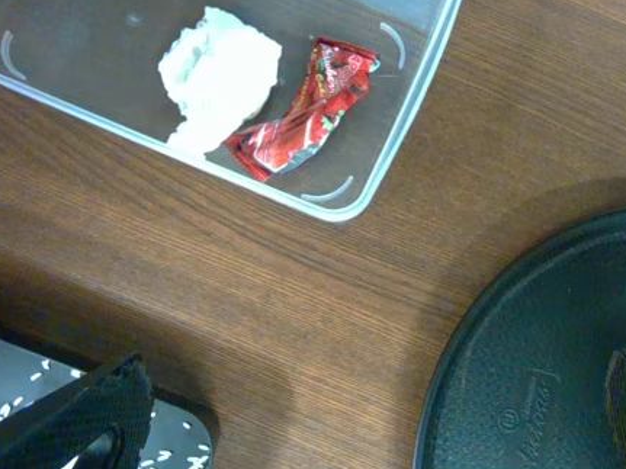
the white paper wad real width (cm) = 9.7
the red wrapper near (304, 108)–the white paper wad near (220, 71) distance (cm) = 6.1
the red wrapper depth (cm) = 30.6
